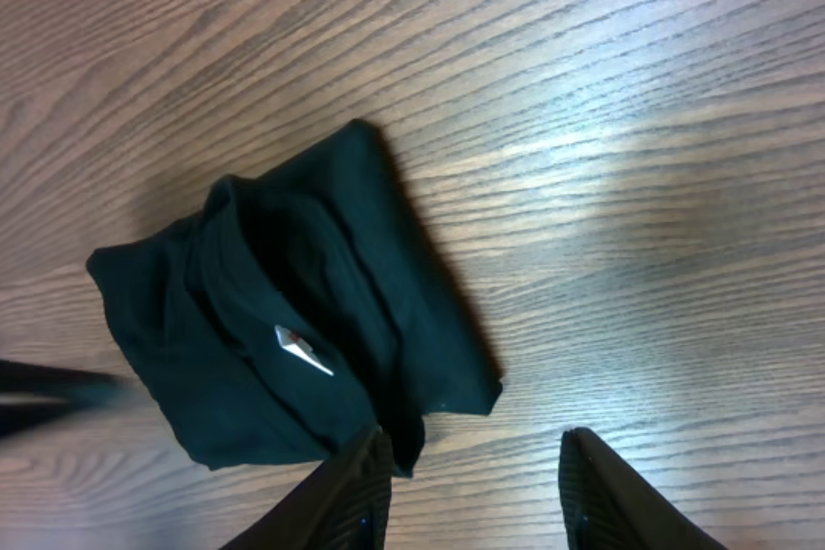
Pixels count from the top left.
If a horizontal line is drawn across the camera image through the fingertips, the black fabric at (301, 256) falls above it.
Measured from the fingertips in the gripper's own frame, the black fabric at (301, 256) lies 3.7 inches to the left, 1.3 inches down and 7.0 inches forward.
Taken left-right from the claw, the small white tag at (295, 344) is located 3.7 inches to the left.
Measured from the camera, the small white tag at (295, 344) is 10.2 inches away.
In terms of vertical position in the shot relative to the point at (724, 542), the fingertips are further up.
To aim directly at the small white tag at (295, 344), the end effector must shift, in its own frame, down.
